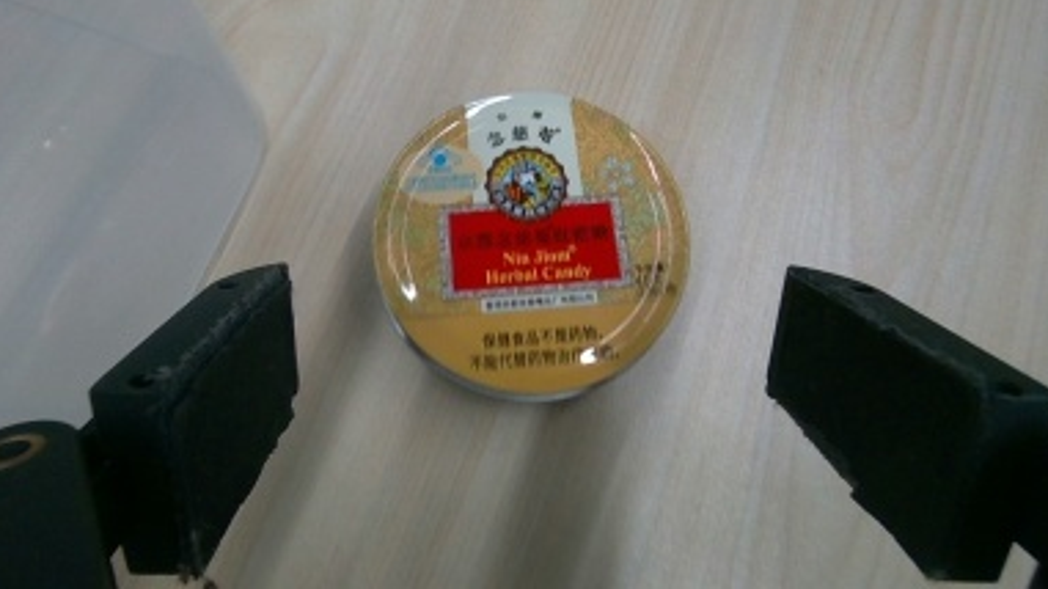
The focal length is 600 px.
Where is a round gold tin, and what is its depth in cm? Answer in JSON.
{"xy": [532, 238], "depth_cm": 13.2}
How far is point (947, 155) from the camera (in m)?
0.163
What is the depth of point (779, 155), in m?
0.163
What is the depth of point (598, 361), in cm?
12.4
